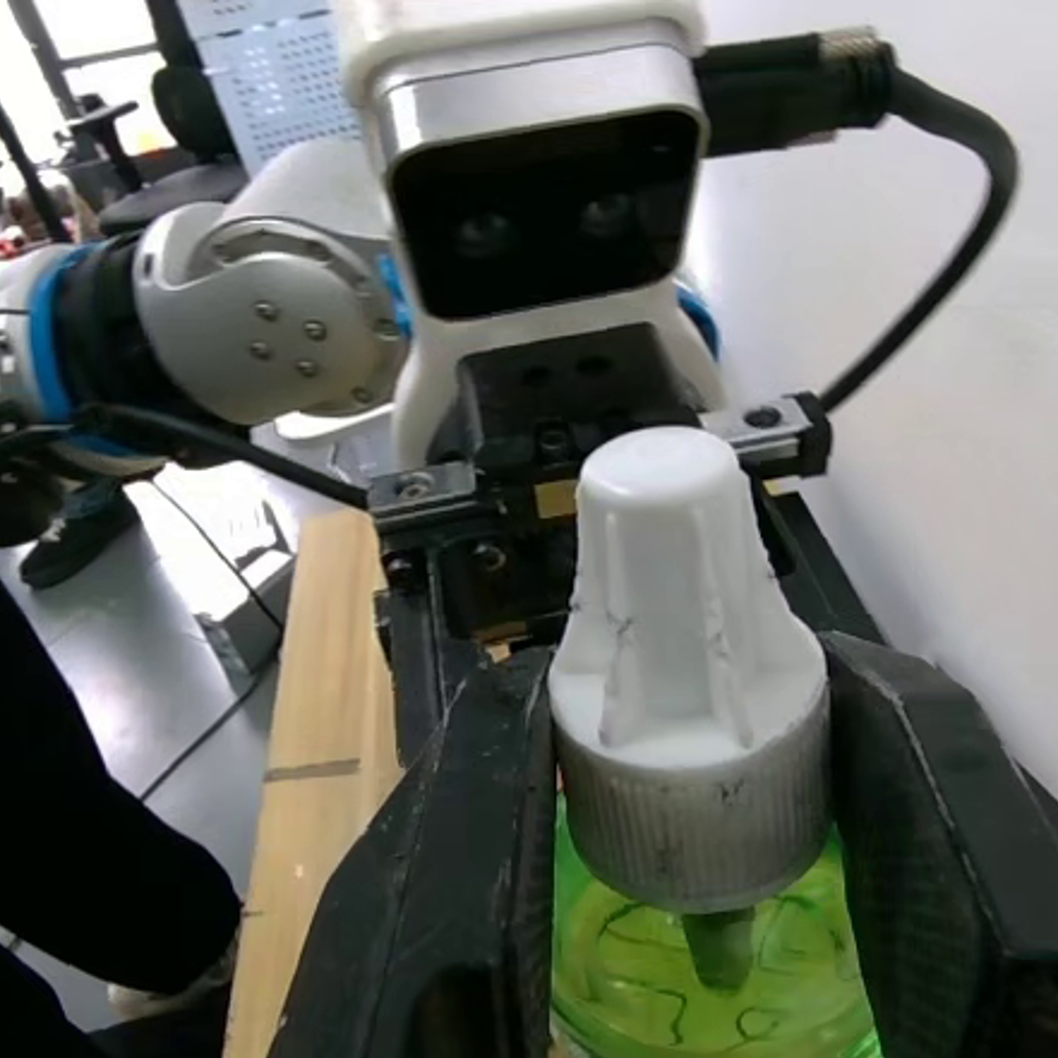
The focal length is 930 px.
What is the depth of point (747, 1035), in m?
0.098
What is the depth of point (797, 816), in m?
0.086
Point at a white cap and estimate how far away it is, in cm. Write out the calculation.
Pixel: (687, 646)
Edge pixels: (656, 428), (717, 916)
Span in the image = √((717 - 656)² + (916 - 428)²) = 492 px
Real span ≈ 4.6 cm
Depth = focal length · real span / span in the image = 930 · 4.6 / 492 = 8.7 cm
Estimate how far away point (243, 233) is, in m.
0.222
